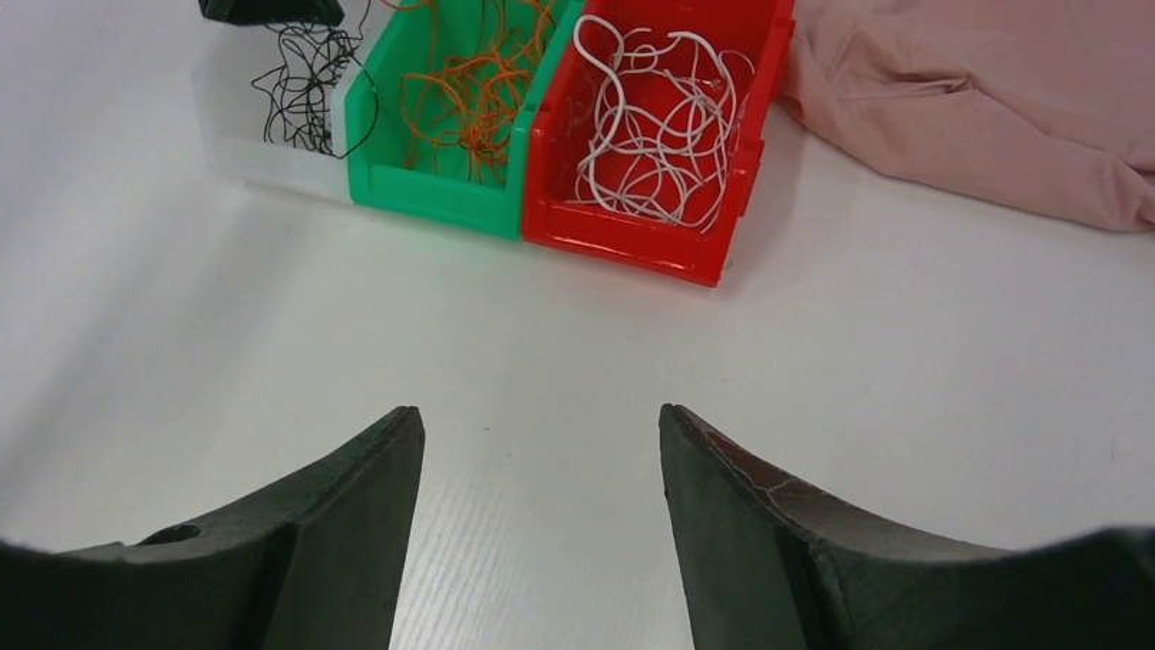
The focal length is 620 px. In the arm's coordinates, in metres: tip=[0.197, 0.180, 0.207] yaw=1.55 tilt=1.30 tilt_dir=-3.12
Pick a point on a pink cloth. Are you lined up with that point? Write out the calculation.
Pink cloth: pixel (983, 96)
Where the gripper would land if lowered straight down: (600, 524)
Gap right in the image ≈ 0.236 m
Gap up in the image ≈ 0.235 m
Image right, in the arm's axes = (cos(yaw), sin(yaw)) = (cos(1.55), sin(1.55)) = (0.021, 1.000)
Image up, in the arm's axes = (-sin(yaw), cos(yaw)) = (-1.000, 0.021)
Move = gap right × image right + gap up × image up = 0.236 × (0.021, 1.000) + 0.235 × (-1.000, 0.021) = (-0.230, 0.241) m
Goal = tip + move = (0.197, 0.180) + (-0.230, 0.241) = (-0.033, 0.421) m
Length of the move = √((-0.230)² + 0.241²) = 0.333 m
Lined up (within 0.02 m)? 0.333 ≥ 0.02, so no
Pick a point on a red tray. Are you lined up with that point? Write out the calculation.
Red tray: pixel (574, 223)
Where the gripper would land if lowered straight down: (600, 524)
Gap right in the image ≈ -0.006 m
Gap up in the image ≈ 0.164 m
Image right, in the arm's axes = (cos(yaw), sin(yaw)) = (cos(1.55), sin(1.55)) = (0.021, 1.000)
Image up, in the arm's axes = (-sin(yaw), cos(yaw)) = (-1.000, 0.021)
Move = gap right × image right + gap up × image up = -0.006 × (0.021, 1.000) + 0.164 × (-1.000, 0.021) = (-0.164, -0.003) m
Goal = tip + move = (0.197, 0.180) + (-0.164, -0.003) = (0.033, 0.177) m
Length of the move = √((-0.164)² + (-0.003)²) = 0.164 m
Lined up (within 0.02 m)? 0.164 ≥ 0.02, so no
